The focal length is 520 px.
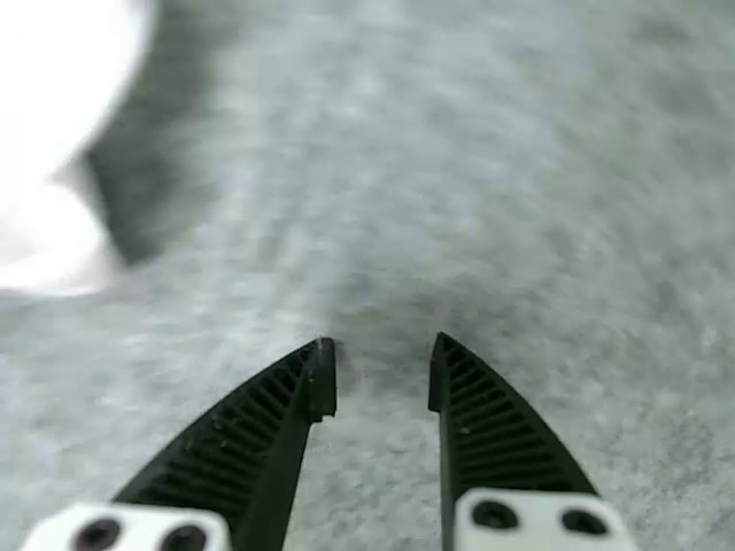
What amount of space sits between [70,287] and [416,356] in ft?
0.26

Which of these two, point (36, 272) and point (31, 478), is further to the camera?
point (31, 478)

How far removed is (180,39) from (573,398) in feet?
0.40

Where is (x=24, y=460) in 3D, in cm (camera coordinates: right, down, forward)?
(-8.7, 5.1, 13.8)

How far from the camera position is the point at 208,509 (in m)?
0.08

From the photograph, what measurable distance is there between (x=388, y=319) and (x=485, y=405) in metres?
0.03

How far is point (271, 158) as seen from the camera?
0.11m

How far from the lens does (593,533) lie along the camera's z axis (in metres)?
0.07

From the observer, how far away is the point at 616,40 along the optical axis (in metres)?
0.10

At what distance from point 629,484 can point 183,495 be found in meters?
0.12

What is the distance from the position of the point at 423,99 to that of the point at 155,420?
102 mm

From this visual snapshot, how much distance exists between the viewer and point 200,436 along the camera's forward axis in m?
0.09

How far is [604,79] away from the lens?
106 mm

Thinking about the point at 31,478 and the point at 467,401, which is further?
the point at 31,478

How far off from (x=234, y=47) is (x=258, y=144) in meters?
0.02

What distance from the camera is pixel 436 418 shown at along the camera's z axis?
0.13 m

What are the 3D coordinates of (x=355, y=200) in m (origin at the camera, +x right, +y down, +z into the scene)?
(0.000, -0.015, 0.115)

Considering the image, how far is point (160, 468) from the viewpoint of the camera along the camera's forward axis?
3.33 inches

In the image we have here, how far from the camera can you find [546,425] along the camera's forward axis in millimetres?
93

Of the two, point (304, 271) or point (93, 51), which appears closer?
point (93, 51)

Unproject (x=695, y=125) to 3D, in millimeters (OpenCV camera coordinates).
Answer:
(71, -30, 109)
